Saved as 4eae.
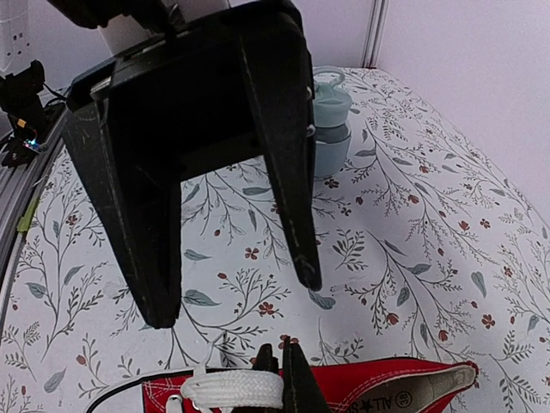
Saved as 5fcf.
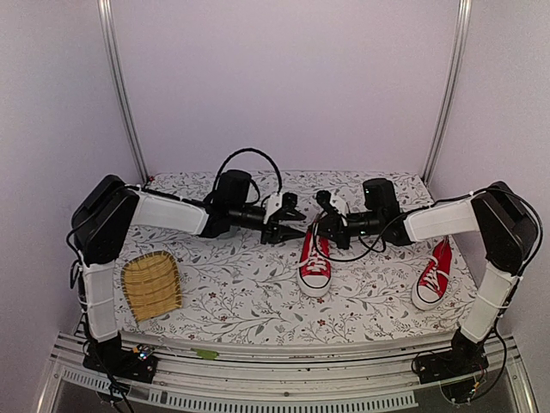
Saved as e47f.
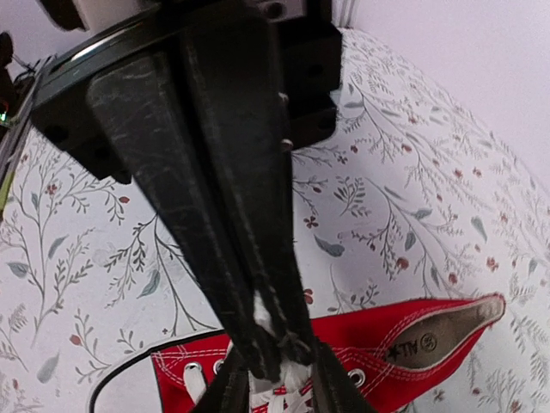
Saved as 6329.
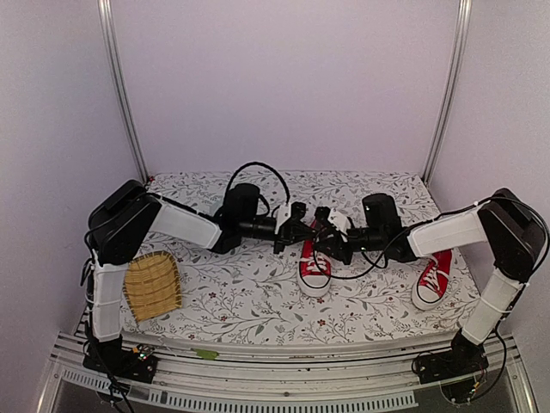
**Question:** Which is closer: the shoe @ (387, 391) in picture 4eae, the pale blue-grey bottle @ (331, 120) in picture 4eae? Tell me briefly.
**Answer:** Going with the shoe.

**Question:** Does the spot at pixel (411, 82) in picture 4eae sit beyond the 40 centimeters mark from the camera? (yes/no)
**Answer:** Yes

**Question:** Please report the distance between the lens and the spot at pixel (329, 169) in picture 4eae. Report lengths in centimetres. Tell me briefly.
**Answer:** 33.1 centimeters, roughly.

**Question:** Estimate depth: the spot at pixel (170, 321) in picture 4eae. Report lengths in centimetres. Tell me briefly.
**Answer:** Close to 8.4 centimeters.

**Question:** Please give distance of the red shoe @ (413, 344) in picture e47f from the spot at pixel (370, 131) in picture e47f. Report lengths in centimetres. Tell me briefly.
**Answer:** They're about 25.7 centimeters apart.

